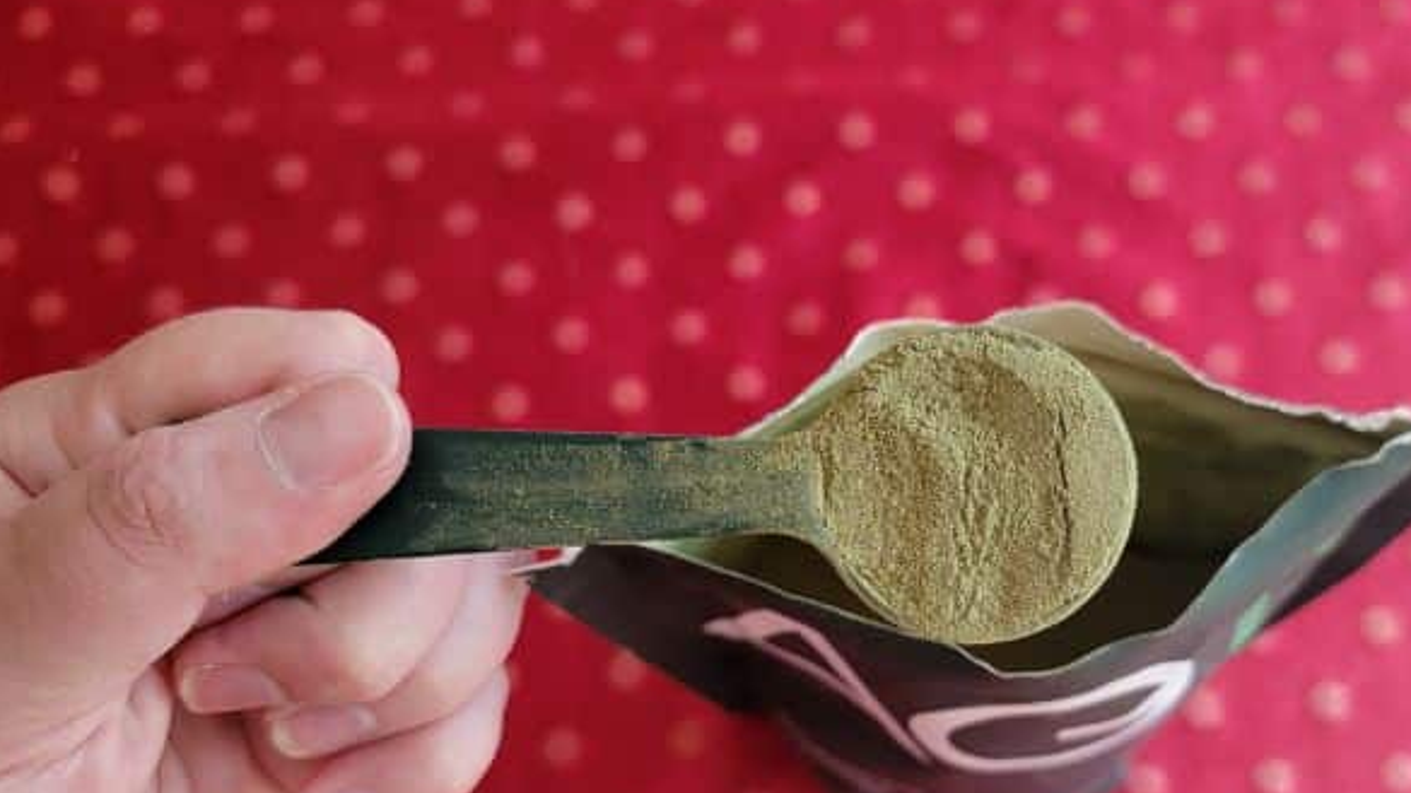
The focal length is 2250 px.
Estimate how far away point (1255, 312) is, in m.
0.48
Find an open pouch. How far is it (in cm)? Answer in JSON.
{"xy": [1076, 673], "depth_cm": 34.2}
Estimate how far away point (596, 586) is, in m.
0.36
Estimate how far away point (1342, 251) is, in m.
0.49
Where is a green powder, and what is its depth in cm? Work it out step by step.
Pixel: (975, 483)
Edges: (826, 410), (1120, 553)
Size in pixels = sqrt((1120 - 826)^2 + (553 - 410)^2) = 327 px
Real size: about 5.0 cm
Depth = focal length * real size / size in pixels = 2250 * 5.0 / 327 = 34.4 cm
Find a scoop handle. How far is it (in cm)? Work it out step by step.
Pixel: (572, 490)
Edges: (307, 557), (809, 476)
Size in pixels = sqrt((809 - 307)^2 + (557 - 476)^2) = 508 px
Real size: about 7.3 cm
Depth = focal length * real size / size in pixels = 2250 * 7.3 / 508 = 32.3 cm
